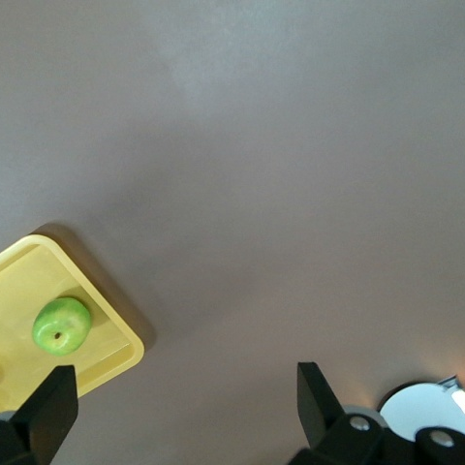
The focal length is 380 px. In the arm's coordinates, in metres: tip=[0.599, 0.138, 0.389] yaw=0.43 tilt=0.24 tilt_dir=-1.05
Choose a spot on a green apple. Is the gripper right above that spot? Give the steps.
Green apple: at (62, 324)
Spot straight below the gripper: (195, 180)
Error right in the image ~ -0.194 m
Error up in the image ~ -0.190 m
Image right, in the arm's axes = (cos(yaw), sin(yaw)) = (cos(0.43), sin(0.43)) = (0.909, 0.417)
Image up, in the arm's axes = (-sin(yaw), cos(yaw)) = (-0.417, 0.909)
Move = error right * image right + error up * image up = -0.194 * (0.909, 0.417) + (-0.190) * (-0.417, 0.909) = (-0.097, -0.254) m
New position = tip + move = (0.599, 0.138) + (-0.097, -0.254) = (0.502, -0.116) m
Distance to move = sqrt((-0.097)**2 + (-0.254)**2) = 0.272 m
Lined up (within 0.02 m)? 0.272 >= 0.02, so no
